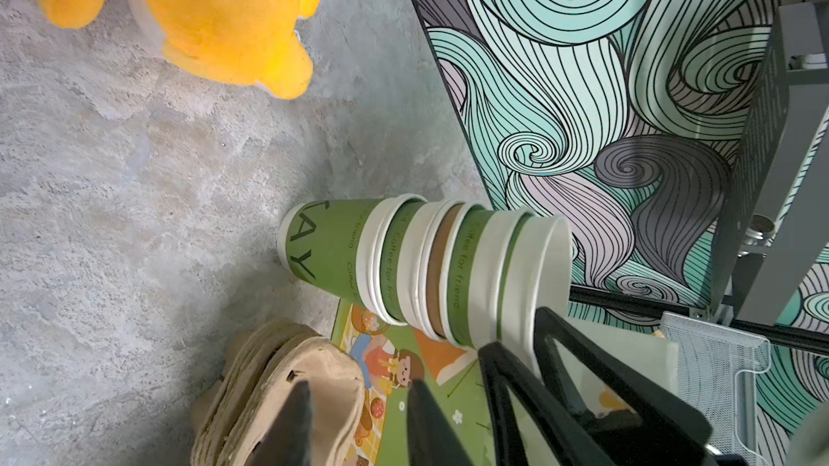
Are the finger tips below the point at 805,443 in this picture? no
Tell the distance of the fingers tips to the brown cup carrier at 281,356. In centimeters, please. 15.1 cm
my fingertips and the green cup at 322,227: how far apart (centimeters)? 20.0 cm
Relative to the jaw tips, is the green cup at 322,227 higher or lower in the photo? higher
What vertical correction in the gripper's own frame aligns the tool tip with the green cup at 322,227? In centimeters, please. 7.0 cm down
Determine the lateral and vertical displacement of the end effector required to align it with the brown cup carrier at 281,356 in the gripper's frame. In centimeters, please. 4.6 cm to the left and 10.3 cm down
